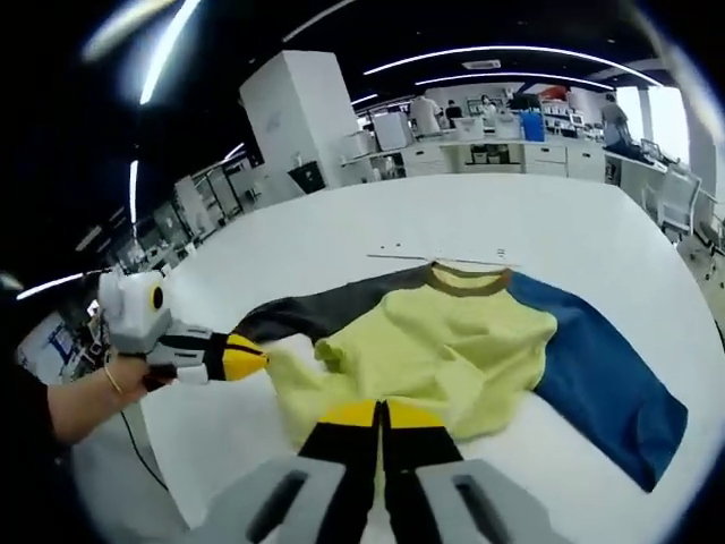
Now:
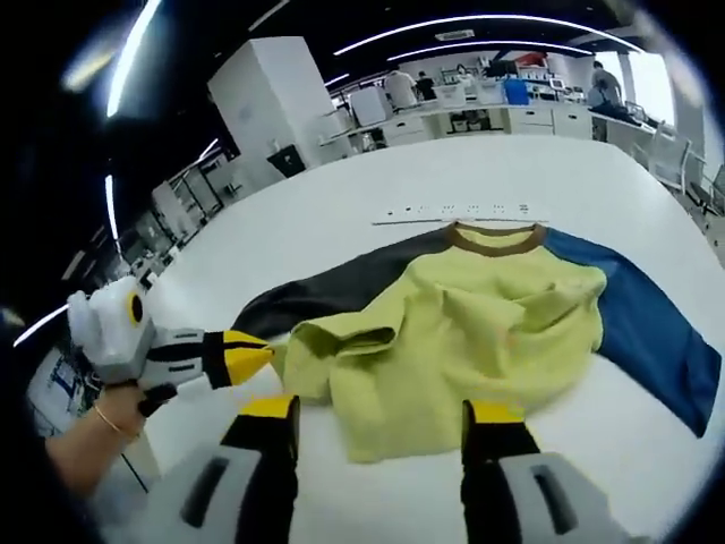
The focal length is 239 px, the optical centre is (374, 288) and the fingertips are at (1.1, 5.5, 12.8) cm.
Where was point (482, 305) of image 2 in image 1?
[437, 340]
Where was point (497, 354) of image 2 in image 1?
[440, 386]
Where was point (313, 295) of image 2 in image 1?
[303, 312]
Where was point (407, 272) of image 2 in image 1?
[381, 303]
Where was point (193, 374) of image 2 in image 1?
[194, 362]
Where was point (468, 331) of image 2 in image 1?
[420, 363]
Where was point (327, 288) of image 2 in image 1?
[317, 308]
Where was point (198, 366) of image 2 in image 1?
[200, 357]
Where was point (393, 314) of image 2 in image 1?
[361, 339]
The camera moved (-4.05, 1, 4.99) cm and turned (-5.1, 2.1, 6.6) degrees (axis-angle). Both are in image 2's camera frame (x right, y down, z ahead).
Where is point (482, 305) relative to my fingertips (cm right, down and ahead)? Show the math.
In image 1: (437, 340)
Lens distortion: too large to triangulate
Depth by eye ≈ 16.3 cm
Right of the camera ≈ 7.9 cm
Down from the camera ≈ 1.3 cm
Offset = (right, down, depth) - fingertips = (7.9, 1.3, 16.3) - (1.1, 5.5, 12.8) = (6.8, -4.2, 3.5) cm
If I closed now, would that point be between the fingertips? no
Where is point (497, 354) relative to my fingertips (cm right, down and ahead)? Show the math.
In image 1: (440, 386)
Lens distortion: too large to triangulate
Depth by eye ≈ 15.4 cm
Right of the camera ≈ 9.1 cm
Down from the camera ≈ 4.8 cm
Offset = (right, down, depth) - fingertips = (9.1, 4.8, 15.4) - (1.1, 5.5, 12.8) = (8.0, -0.7, 2.6) cm
If I closed now, would that point be between the fingertips? no
